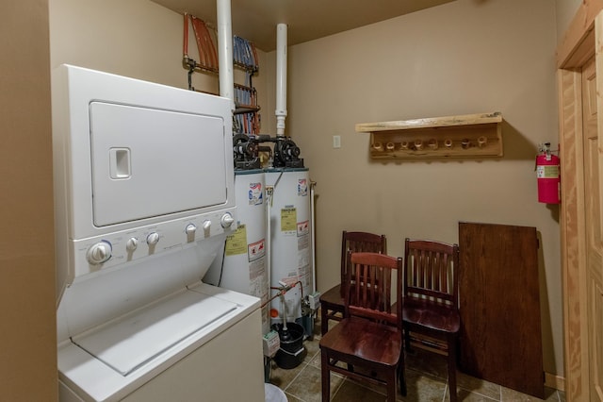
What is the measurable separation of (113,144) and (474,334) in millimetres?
2340

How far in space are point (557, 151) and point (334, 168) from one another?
1.53m

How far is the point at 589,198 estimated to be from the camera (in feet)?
5.44

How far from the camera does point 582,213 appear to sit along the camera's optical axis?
173 cm

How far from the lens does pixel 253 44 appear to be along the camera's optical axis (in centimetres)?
290

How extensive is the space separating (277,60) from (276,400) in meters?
2.38

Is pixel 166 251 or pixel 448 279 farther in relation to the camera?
pixel 448 279

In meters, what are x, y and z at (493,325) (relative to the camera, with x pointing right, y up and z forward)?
(1.24, -0.80, 2.10)

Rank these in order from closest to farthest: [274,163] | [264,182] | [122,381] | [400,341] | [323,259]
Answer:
[122,381] → [400,341] → [264,182] → [274,163] → [323,259]

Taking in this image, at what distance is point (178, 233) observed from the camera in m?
1.26

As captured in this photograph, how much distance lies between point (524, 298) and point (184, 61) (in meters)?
2.76

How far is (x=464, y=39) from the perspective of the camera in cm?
222

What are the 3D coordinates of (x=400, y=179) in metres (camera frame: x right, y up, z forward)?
(0.78, 0.17, 2.53)

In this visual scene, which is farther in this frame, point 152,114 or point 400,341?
point 400,341

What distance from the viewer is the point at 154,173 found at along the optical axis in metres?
1.18

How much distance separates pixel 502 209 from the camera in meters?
2.17

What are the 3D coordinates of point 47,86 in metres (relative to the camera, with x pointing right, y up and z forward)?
(-0.52, 0.23, 0.66)

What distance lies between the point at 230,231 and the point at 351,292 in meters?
1.02

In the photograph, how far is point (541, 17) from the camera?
6.50 feet

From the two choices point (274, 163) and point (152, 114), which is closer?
point (152, 114)

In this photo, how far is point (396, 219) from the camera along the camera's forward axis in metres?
2.57

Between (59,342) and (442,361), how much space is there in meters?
2.31

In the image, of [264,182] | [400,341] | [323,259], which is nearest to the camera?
[400,341]
